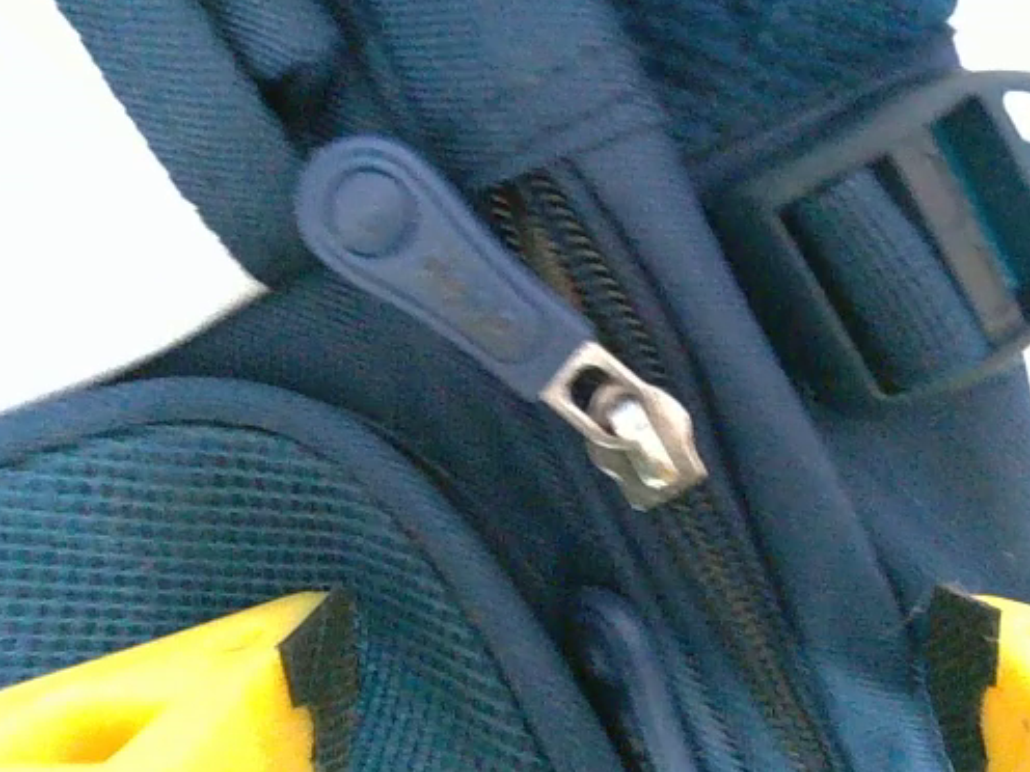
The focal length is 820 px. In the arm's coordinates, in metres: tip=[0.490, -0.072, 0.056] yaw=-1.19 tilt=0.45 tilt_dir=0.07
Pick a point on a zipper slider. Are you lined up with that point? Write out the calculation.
Zipper slider: at (636, 434)
Going straight down, the gripper lands at: (646, 638)
Offset right in the picture ~ -0.002 m
Offset up in the picture ~ 0.025 m
Picture right, in the arm's axes = (cos(yaw), sin(yaw)) = (cos(-1.19), sin(-1.19)) = (0.372, -0.928)
Picture up, in the arm's axes = (-sin(yaw), cos(yaw)) = (0.928, 0.372)
Move = offset right * picture right + offset up * picture up = -0.002 * (0.372, -0.928) + 0.025 * (0.928, 0.372) = (0.022, 0.011) m
Goal = tip + move = (0.490, -0.072) + (0.022, 0.011) = (0.512, -0.061) m
Distance to move = sqrt(0.022**2 + 0.011**2) = 0.025 m
Lined up (within 0.02 m)? 0.025 >= 0.02, so no
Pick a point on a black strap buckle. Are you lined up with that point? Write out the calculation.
Black strap buckle: at (943, 243)
Going straight down, the gripper lands at: (646, 638)
Offset right in the picture ~ 0.036 m
Offset up in the picture ~ 0.045 m
Picture right, in the arm's axes = (cos(yaw), sin(yaw)) = (cos(-1.19), sin(-1.19)) = (0.372, -0.928)
Picture up, in the arm's axes = (-sin(yaw), cos(yaw)) = (0.928, 0.372)
Move = offset right * picture right + offset up * picture up = 0.036 * (0.372, -0.928) + 0.045 * (0.928, 0.372) = (0.055, -0.017) m
Goal = tip + move = (0.490, -0.072) + (0.055, -0.017) = (0.545, -0.089) m
Distance to move = sqrt(0.055**2 + (-0.017)**2) = 0.058 m
Lined up (within 0.02 m)? 0.058 >= 0.02, so no
